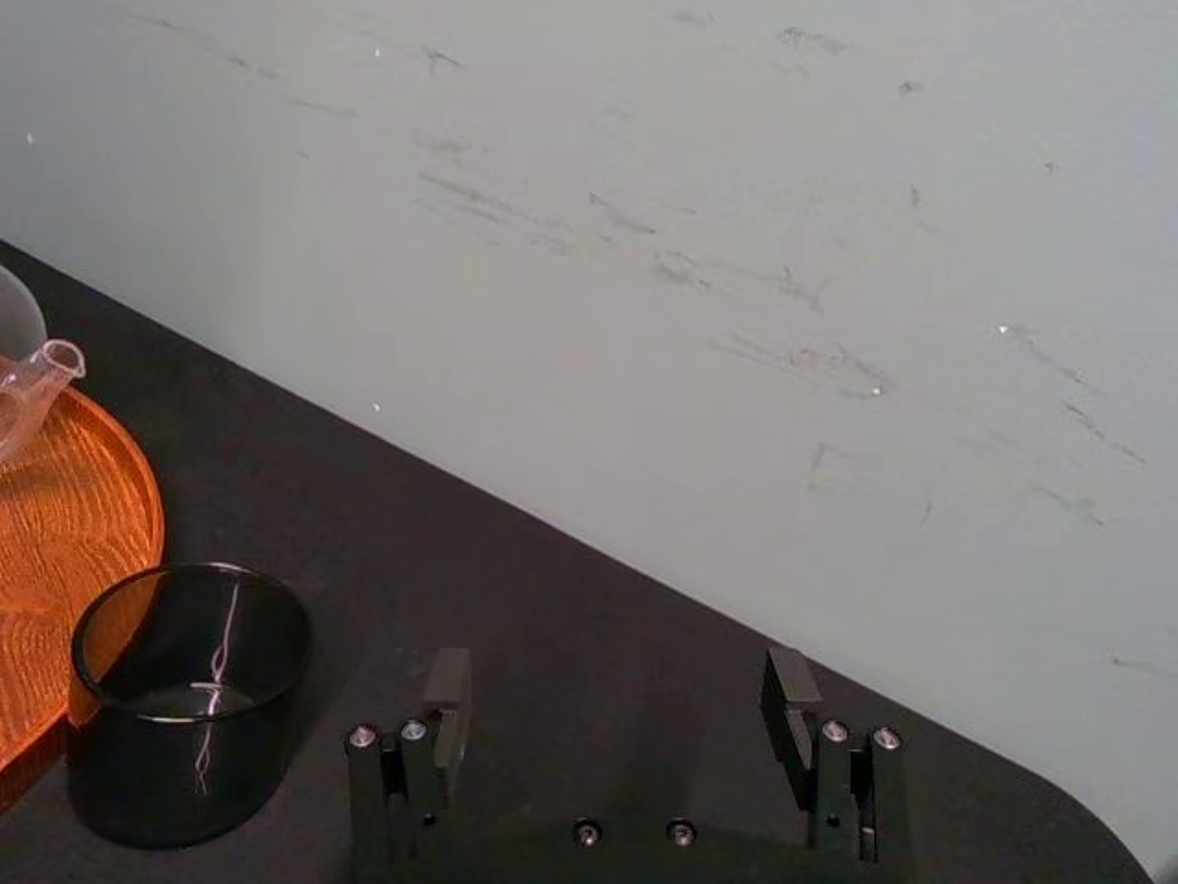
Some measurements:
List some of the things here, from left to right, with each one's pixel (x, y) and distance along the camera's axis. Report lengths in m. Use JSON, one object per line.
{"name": "orange round tray", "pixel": [81, 503], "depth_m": 0.318}
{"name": "black glass cup", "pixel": [186, 680], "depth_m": 0.260}

